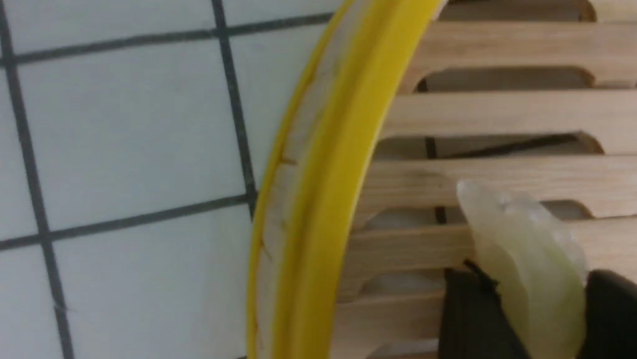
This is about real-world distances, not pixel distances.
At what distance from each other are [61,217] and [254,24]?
6.7 cm

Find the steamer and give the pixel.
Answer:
(334, 192)

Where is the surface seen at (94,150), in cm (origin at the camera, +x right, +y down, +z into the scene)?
(-5.4, -0.7, 13.6)

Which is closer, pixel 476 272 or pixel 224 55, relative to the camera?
pixel 476 272

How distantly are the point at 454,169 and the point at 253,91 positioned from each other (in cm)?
6.0

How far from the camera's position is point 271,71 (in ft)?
0.473

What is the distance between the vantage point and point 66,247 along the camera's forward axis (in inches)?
5.33

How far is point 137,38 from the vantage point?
137 millimetres

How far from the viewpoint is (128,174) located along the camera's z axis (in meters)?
0.138

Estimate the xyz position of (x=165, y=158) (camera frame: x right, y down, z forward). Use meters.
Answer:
(-0.038, -0.005, 0.140)

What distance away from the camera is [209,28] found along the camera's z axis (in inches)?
5.53

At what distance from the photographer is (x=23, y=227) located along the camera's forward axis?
133 mm

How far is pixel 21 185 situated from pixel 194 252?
4.3cm

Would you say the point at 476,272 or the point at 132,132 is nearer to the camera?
the point at 476,272

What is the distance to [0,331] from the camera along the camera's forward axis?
13.3 cm

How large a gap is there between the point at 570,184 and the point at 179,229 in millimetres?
90

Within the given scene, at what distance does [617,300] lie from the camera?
9.8cm
